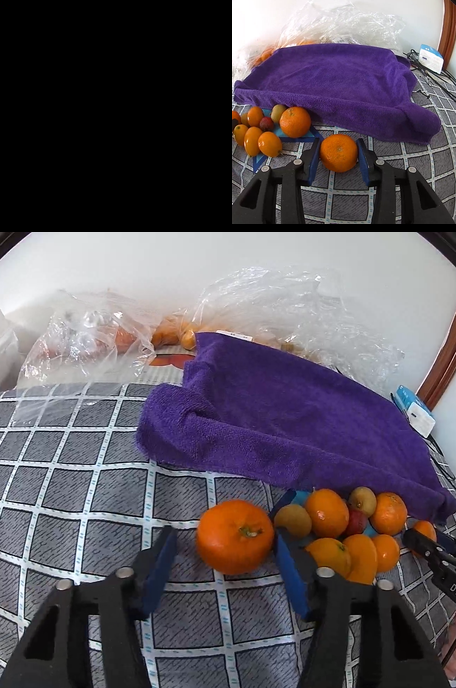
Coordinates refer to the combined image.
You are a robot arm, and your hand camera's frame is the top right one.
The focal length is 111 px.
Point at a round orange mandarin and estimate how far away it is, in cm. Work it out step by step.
Location: (338, 153)
Edges: (319, 152), (357, 154)
Size in the image = √((357 − 319)² + (154 − 152)²) = 38 px
Real size ≈ 3.4 cm
Distance from the camera = focal length × real size / size in the image = 111 × 3.4 / 38 = 9.9 cm
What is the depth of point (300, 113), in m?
0.125
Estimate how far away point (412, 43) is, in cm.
31.5
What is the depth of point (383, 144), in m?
0.122
